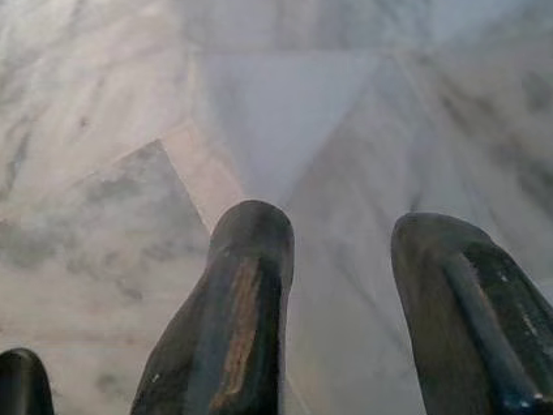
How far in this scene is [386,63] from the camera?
680 mm

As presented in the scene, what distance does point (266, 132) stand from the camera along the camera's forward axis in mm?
668

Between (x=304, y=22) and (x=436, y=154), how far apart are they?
24.1cm

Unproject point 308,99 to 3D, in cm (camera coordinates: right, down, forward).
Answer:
(4.1, -13.7, 67.2)

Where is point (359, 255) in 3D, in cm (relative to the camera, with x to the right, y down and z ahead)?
(10.2, 5.8, 65.2)

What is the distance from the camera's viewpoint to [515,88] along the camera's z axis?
27.01 inches

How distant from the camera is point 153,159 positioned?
66.6 cm

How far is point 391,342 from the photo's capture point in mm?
641

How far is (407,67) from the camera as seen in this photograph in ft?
2.230

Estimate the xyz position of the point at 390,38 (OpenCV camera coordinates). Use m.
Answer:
(0.149, -0.220, 0.685)

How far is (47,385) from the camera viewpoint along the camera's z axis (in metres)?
0.635

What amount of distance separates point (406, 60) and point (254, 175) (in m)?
0.246

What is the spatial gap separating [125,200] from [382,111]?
1.127ft

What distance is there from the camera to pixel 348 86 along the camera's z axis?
0.675m

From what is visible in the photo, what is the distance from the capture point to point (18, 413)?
60.2cm

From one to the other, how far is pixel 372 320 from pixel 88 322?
0.347 meters

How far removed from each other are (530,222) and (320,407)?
0.346m

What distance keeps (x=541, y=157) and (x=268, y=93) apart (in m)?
0.358
